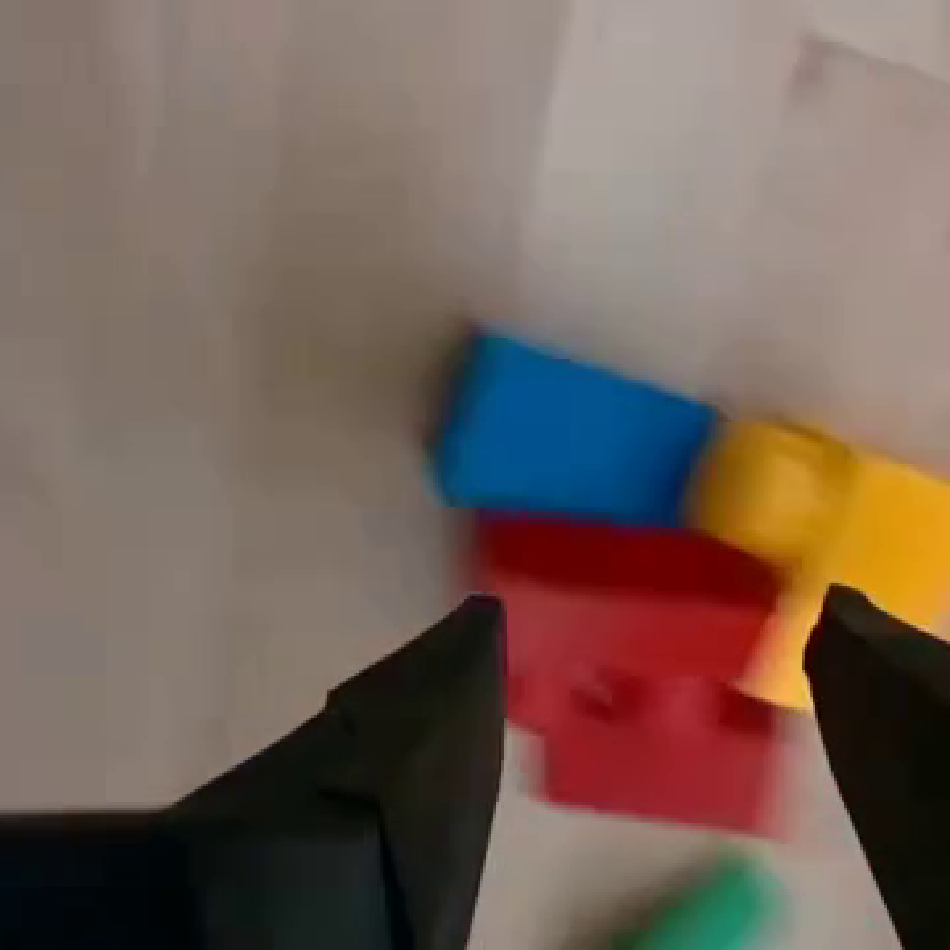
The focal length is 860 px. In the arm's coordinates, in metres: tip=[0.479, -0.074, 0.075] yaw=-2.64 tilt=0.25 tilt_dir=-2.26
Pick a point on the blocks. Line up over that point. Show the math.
Blocks: at (690, 566)
Going straight down, the gripper lands at: (556, 493)
Offset right in the image ~ 0.024 m
Offset up in the image ~ -0.013 m
Image right, in the arm's axes = (cos(yaw), sin(yaw)) = (cos(-2.64), sin(-2.64)) = (-0.877, -0.481)
Image up, in the arm's axes = (-sin(yaw), cos(yaw)) = (0.481, -0.877)
Move = offset right * image right + offset up * image up = 0.024 * (-0.877, -0.481) + (-0.013) * (0.481, -0.877) = (-0.027, 0.000) m
New position = tip + move = (0.479, -0.074) + (-0.027, 0.000) = (0.452, -0.074) m
Distance to move = sqrt((-0.027)**2 + 0.000**2) = 0.027 m
Lined up already (within 0.02 m)? 0.027 >= 0.02, so no
